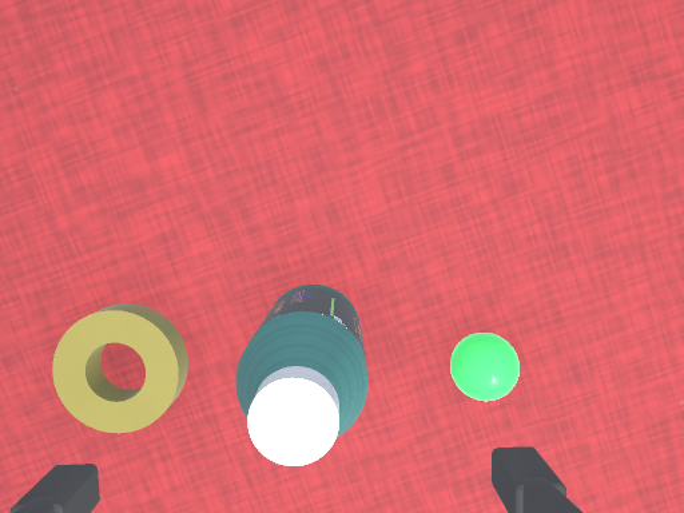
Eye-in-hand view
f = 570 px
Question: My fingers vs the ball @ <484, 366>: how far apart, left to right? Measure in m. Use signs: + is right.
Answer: 0.084

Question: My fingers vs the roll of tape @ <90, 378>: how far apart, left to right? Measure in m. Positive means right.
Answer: -0.122

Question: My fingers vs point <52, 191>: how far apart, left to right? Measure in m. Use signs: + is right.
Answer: -0.144

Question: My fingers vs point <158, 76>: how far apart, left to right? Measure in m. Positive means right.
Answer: -0.085

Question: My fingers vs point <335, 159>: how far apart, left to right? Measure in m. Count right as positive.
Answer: 0.010

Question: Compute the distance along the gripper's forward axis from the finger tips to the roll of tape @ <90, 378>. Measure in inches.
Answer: 7.0

